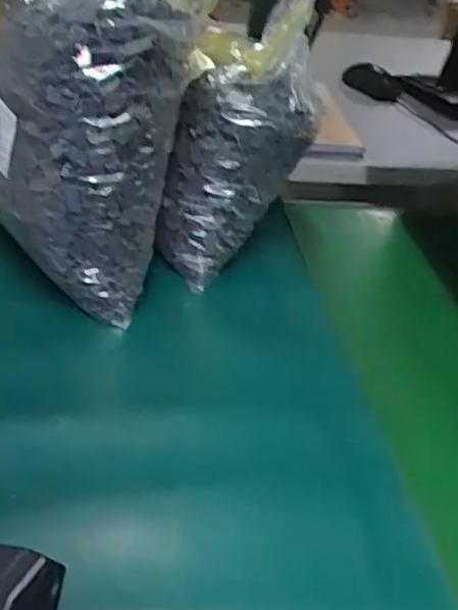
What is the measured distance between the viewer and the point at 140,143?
1.650ft

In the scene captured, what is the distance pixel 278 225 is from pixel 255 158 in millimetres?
133

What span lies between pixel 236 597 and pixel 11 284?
337 mm

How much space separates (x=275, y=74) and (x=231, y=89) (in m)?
0.039

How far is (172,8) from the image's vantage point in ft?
1.594

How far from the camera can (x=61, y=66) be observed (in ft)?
1.513

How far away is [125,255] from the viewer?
1.791 ft

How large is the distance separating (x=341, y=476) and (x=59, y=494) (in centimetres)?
19.5

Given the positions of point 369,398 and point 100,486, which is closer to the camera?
point 100,486

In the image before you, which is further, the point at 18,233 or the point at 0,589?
the point at 18,233

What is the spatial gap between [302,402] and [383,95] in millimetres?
661

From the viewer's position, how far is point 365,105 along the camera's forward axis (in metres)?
1.014

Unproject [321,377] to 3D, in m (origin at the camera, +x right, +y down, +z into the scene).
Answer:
(0.076, 0.060, 0.552)

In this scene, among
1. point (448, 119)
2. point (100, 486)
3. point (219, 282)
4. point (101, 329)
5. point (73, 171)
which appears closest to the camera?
point (100, 486)

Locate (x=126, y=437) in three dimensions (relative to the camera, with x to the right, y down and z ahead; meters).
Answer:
(-0.074, 0.096, 0.485)

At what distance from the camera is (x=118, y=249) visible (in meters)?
0.541

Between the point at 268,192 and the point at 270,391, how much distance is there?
7.29 inches

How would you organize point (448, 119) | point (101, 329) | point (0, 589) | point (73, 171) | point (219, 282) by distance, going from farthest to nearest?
point (448, 119) → point (219, 282) → point (101, 329) → point (73, 171) → point (0, 589)

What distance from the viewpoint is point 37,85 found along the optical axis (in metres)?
0.471

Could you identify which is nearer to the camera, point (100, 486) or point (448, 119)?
point (100, 486)

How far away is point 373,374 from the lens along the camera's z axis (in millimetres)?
556

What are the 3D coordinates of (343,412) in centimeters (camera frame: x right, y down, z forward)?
(8.9, 8.4, 52.3)

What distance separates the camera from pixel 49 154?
497 mm
